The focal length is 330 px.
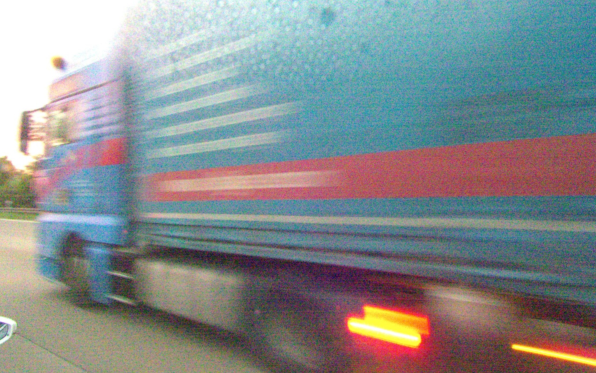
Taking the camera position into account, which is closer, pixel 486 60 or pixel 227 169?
pixel 486 60

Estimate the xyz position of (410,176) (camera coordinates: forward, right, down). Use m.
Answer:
(2.05, 0.71, -0.06)

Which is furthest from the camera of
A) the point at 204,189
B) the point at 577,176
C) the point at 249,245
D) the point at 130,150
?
the point at 130,150

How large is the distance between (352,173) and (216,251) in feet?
5.07

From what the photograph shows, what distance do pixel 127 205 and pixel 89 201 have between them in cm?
92

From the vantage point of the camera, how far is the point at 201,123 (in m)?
3.15

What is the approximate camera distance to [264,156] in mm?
2725

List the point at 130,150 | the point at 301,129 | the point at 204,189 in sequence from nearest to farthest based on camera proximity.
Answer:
1. the point at 301,129
2. the point at 204,189
3. the point at 130,150

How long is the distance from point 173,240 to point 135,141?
1177 mm

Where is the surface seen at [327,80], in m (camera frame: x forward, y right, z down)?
(2.39, 0.22, -0.74)

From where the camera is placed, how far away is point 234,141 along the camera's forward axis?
289 cm

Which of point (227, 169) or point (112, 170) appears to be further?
point (112, 170)

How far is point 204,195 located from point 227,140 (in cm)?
57

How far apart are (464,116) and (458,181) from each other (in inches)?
14.1

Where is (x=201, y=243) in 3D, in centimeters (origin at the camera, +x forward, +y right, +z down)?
(309, -90, 52)

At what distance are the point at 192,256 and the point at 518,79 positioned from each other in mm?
3162

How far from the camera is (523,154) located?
1716 mm

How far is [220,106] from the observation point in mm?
3005

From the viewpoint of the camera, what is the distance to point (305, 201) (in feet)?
8.09

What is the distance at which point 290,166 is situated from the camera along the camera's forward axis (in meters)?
2.58

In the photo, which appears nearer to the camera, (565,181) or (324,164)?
(565,181)

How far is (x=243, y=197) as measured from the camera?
281 centimetres

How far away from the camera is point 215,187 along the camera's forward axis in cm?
300
